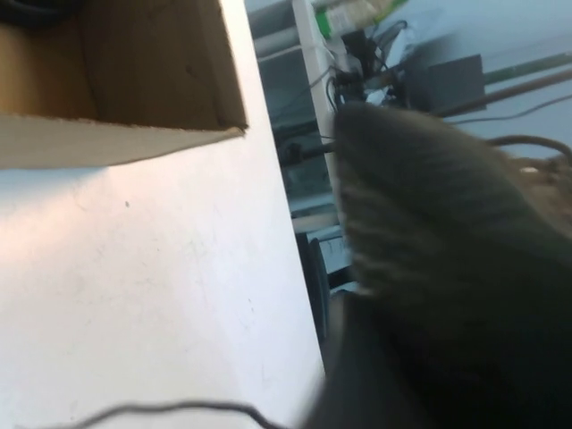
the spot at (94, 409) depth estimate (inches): 15.3
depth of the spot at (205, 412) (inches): 20.6
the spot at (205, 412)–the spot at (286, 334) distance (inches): 9.9
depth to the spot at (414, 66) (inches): 86.3
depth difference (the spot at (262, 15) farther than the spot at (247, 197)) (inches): 25.4
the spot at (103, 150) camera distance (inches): 13.2
